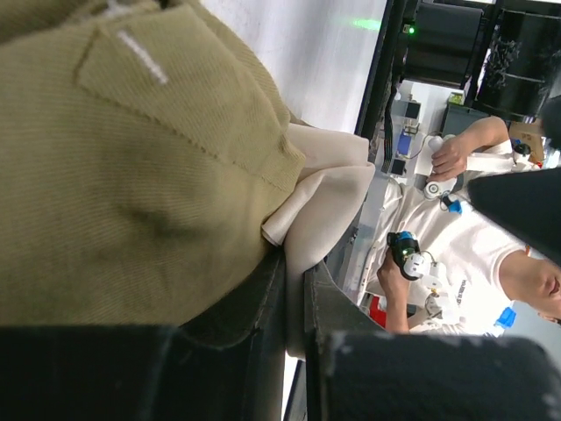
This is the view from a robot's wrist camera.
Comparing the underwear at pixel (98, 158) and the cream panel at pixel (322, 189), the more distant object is the cream panel.
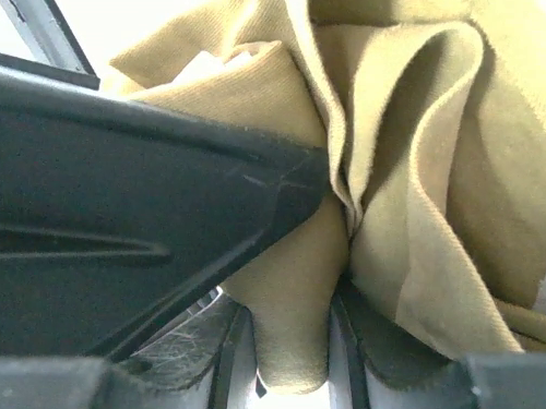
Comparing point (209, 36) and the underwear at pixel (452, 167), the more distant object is point (209, 36).
